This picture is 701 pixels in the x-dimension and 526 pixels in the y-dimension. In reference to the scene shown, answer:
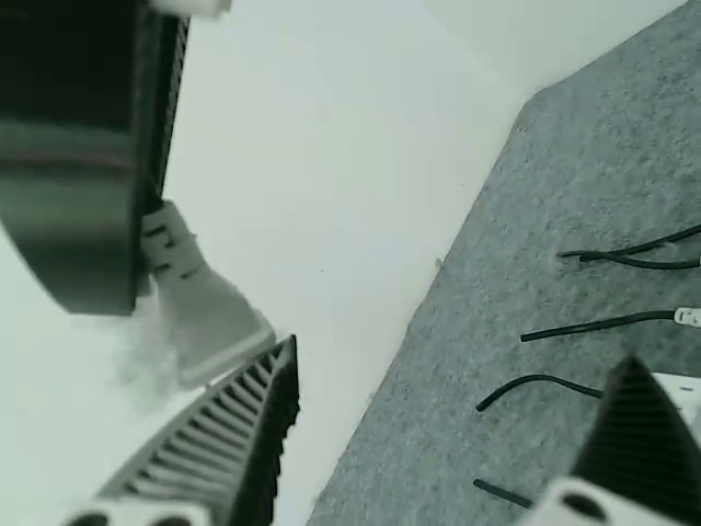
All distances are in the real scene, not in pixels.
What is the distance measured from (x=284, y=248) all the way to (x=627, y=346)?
1.114ft

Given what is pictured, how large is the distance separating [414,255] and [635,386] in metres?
0.49

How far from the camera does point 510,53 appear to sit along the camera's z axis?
2.022 ft

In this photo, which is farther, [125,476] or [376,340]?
[376,340]

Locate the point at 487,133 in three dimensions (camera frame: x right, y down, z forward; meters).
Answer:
(0.183, -0.168, 0.646)

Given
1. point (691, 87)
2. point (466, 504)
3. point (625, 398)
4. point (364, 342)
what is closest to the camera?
point (625, 398)

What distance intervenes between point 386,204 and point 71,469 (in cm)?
41.1

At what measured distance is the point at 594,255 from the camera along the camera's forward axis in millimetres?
380

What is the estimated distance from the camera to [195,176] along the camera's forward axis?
1.699 feet

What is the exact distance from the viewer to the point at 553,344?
0.36 meters

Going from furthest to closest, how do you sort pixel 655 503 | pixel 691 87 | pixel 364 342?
1. pixel 364 342
2. pixel 691 87
3. pixel 655 503

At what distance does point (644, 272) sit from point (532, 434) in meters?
0.13

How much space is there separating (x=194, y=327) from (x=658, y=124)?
449 mm

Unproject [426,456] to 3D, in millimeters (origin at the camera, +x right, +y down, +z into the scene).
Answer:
(65, 159, 407)

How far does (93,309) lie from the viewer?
0.09m

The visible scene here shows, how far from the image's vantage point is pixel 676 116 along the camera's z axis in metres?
0.40

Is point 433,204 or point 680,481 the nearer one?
point 680,481

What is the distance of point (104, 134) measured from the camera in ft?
0.21

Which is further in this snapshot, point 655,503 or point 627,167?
point 627,167

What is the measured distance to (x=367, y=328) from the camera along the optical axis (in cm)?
56.0

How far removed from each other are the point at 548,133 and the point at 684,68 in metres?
0.16

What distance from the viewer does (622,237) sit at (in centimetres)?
37.1

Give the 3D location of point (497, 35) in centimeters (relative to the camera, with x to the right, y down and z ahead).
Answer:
(18.2, -27.3, 60.0)
